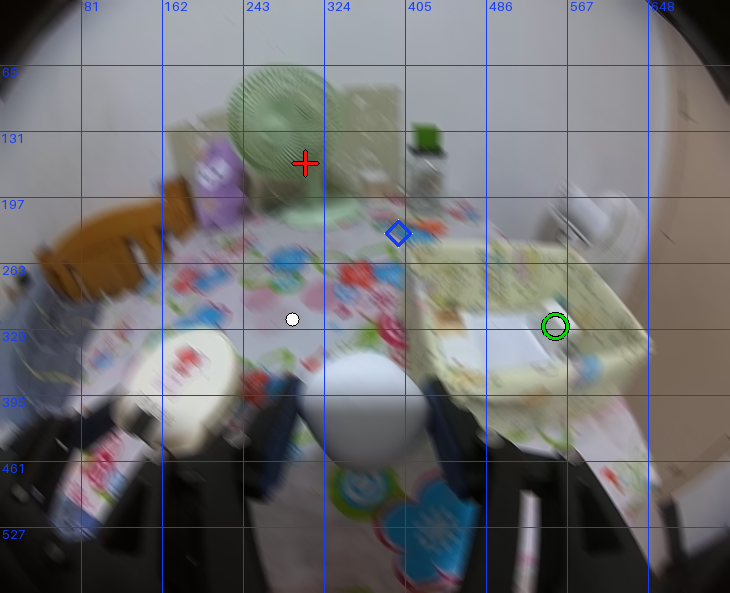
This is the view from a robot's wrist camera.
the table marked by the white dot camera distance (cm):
32.9
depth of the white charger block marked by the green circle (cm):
23.8
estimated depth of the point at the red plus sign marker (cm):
43.1
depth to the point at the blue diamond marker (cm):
48.7
